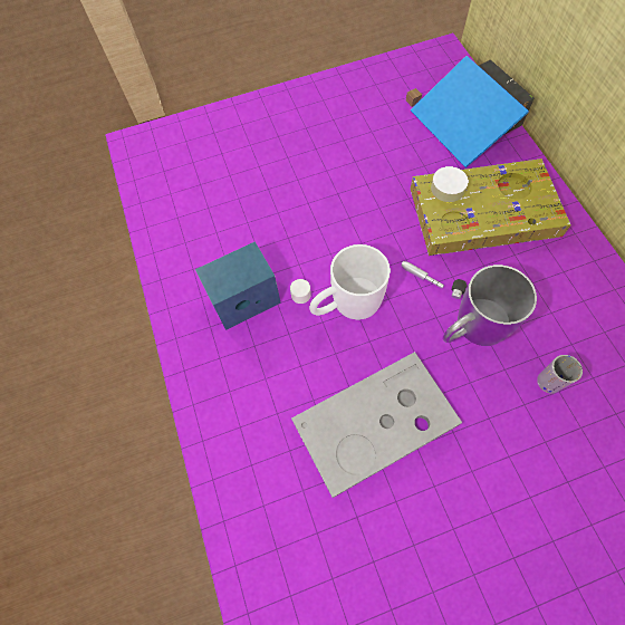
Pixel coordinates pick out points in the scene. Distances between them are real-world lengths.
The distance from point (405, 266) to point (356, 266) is 8.0 centimeters.
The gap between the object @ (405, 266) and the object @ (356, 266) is 4.9 centimeters.
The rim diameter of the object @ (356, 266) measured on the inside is 7.4 centimeters.
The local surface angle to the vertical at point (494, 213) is 90 deg.
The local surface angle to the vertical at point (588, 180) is 0 deg.
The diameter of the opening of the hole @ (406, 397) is 2.5 centimeters.
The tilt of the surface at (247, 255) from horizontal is 0 deg.
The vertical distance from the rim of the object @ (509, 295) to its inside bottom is 8.6 centimeters.
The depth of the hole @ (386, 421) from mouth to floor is 1.1 centimeters.
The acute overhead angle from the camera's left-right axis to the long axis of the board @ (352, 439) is 28 deg.
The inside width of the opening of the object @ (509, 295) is 8.1 centimeters.
